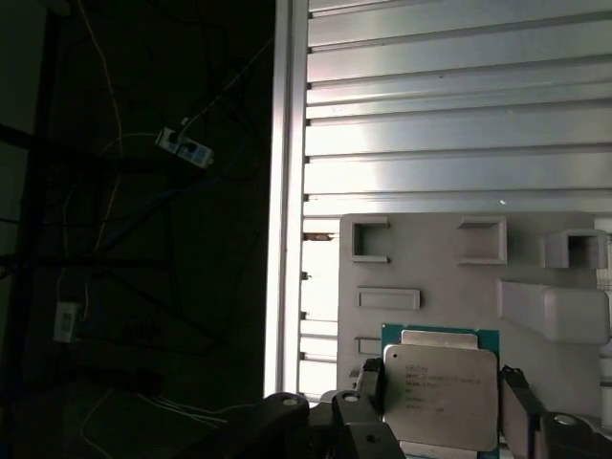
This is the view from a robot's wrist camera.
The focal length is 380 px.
Estimate the camera's range to the cpu at (442,387). I need it in m. approximately 0.14 m
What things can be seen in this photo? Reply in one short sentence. A processor chip, black gripper fingers, a grey plastic tray, a ribbed metal table, and some cables and power strips are in view.
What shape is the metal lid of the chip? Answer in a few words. Roughly square, with rounded corners
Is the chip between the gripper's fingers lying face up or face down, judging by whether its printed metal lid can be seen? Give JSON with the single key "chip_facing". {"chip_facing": "up"}
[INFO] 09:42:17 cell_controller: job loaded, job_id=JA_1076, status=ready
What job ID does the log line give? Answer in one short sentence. The job ID in the log line is JA_1076.
which one is more distant pixel (34,341) or the grey plastic tray at (430,273) pixel (34,341)
